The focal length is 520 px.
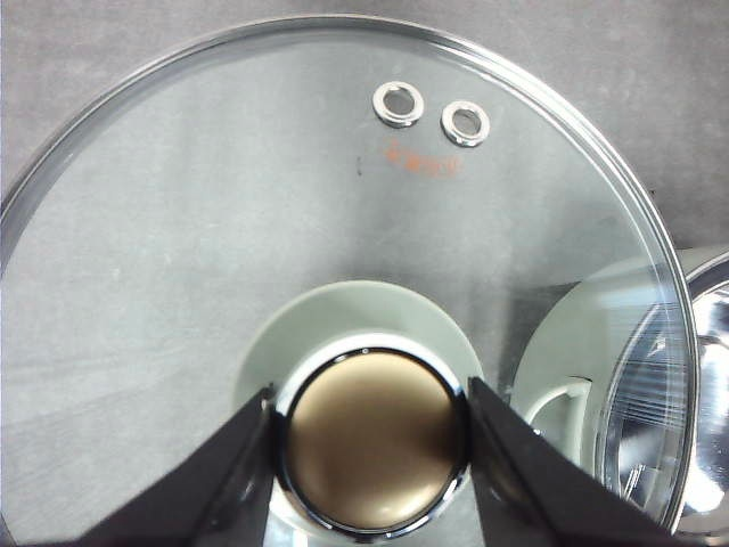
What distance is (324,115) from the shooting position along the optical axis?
15.64 inches

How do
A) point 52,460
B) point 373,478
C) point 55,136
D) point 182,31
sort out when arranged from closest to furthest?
1. point 373,478
2. point 55,136
3. point 52,460
4. point 182,31

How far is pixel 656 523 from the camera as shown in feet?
0.21

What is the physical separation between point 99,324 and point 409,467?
342 mm

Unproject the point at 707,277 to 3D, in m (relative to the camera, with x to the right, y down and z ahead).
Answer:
(0.170, 0.003, 0.269)

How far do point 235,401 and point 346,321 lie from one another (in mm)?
33

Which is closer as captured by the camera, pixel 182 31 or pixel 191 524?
pixel 191 524

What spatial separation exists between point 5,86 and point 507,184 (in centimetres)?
38.5

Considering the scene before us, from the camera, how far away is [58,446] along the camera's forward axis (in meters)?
0.36

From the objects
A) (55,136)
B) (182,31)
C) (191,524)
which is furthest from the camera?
(182,31)

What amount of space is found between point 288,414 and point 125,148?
0.36m

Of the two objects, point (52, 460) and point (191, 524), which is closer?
point (191, 524)

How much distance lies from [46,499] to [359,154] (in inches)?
12.87

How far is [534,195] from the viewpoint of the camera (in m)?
0.40

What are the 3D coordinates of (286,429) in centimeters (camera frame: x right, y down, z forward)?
(-1.7, 2.9, 9.6)

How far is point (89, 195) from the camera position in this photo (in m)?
0.38

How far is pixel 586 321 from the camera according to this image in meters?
0.30

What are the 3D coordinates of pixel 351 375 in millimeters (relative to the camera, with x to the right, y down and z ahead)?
(-5, 19, 97)

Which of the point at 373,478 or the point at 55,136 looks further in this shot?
the point at 55,136

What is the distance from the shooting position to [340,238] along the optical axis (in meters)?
0.39

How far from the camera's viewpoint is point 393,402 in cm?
9.7

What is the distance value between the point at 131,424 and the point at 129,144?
0.20 m

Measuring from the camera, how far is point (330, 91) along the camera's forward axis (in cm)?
39.8
